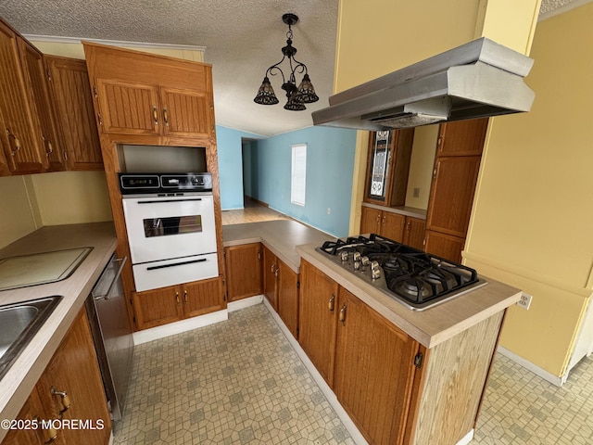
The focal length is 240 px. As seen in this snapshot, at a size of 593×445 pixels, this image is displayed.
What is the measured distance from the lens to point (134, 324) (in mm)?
1975

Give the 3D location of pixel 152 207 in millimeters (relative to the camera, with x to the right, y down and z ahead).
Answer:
(-1088, -115, 1815)

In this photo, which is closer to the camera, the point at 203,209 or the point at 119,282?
the point at 119,282

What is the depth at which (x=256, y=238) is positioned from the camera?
91.5 inches

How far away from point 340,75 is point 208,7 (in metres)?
1.05

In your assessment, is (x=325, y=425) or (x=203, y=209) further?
(x=203, y=209)

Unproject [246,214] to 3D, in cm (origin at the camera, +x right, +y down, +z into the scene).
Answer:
(-141, -22, 686)

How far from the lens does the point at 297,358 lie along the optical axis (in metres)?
1.89

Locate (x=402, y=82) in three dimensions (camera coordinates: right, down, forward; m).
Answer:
(0.36, -0.47, 0.81)

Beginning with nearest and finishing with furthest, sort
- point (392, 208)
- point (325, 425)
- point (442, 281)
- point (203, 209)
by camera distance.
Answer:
point (442, 281)
point (325, 425)
point (203, 209)
point (392, 208)

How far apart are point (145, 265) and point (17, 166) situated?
3.08 ft

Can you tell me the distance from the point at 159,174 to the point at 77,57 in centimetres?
113

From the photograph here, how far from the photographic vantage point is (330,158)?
15.9 ft

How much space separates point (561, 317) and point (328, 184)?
3.83 m

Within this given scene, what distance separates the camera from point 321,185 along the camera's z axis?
17.0 feet

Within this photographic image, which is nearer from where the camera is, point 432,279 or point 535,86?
point 432,279

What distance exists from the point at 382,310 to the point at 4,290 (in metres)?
1.59

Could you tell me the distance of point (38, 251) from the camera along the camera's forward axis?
148cm

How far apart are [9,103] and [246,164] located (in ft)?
28.1

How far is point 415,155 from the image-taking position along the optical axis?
325 centimetres

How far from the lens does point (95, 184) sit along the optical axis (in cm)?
210

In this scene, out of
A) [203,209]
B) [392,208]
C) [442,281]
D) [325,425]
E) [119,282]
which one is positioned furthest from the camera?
[392,208]

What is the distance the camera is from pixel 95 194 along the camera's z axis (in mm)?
2117
